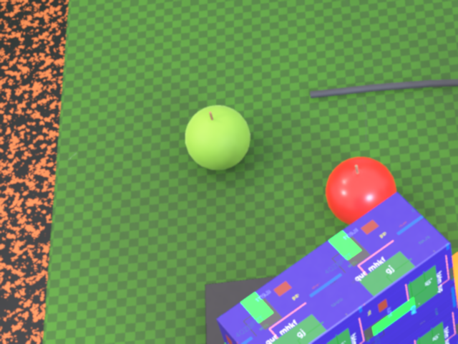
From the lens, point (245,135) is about 1.44 metres away.
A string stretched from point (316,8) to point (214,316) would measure 0.37 metres.
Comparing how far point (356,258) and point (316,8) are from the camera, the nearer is point (356,258).
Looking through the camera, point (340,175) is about 1.37 metres away.
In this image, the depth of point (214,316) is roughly 1.35 metres.
